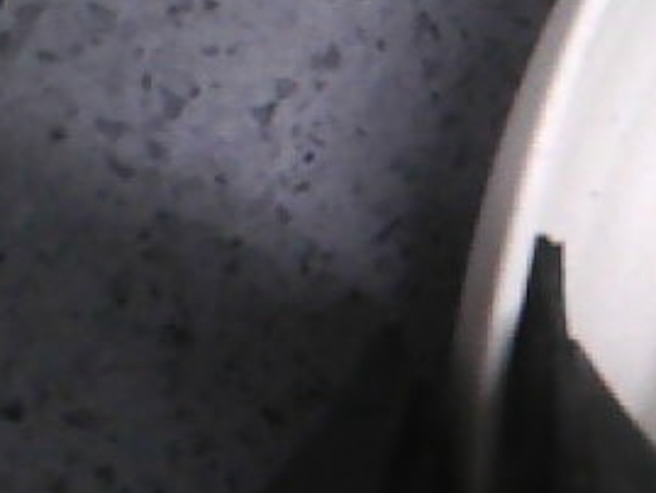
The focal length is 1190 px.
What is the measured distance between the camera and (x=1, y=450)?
121 mm

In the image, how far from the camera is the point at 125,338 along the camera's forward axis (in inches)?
4.97

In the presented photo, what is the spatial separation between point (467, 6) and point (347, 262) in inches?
1.39

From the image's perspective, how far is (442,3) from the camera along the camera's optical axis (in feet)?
0.469

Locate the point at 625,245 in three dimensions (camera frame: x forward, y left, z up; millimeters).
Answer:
(149, -38, 0)

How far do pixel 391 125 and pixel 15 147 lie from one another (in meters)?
0.042

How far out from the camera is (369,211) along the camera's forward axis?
0.456 feet

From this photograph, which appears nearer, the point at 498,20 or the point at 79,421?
the point at 79,421

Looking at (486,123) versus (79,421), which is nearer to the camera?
(79,421)

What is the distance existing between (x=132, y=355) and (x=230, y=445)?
0.015 m

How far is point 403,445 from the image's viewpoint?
97 millimetres

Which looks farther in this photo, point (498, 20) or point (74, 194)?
point (498, 20)

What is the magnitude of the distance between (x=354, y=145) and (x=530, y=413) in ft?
0.146

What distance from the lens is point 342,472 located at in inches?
3.52

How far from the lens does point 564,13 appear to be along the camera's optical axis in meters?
0.120

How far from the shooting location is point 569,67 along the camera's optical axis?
0.115 meters

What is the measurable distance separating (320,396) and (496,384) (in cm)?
2.9

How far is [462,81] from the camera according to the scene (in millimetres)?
144

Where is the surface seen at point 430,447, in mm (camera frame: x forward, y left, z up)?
(114, -10, -19)

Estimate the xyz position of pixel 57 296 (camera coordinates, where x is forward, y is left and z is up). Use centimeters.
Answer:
(12.3, 2.6, -0.5)
